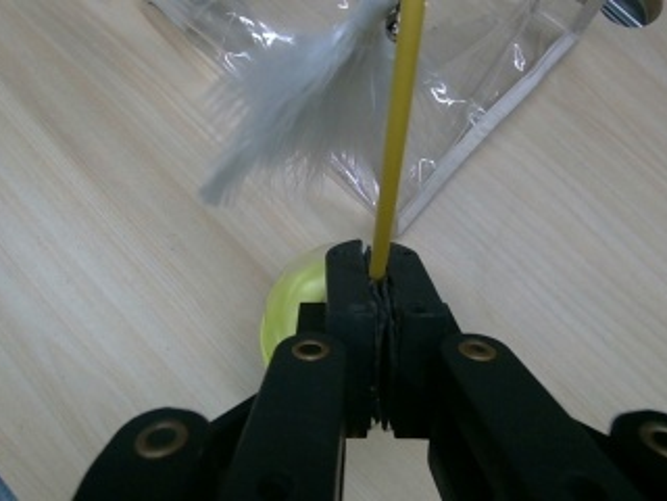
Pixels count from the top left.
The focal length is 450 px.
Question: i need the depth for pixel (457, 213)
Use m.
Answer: 0.293 meters

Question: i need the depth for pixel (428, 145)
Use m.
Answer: 0.296 meters

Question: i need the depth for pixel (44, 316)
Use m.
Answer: 0.273 meters

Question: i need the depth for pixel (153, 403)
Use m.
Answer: 0.264 meters

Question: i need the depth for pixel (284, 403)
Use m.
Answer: 0.060 meters

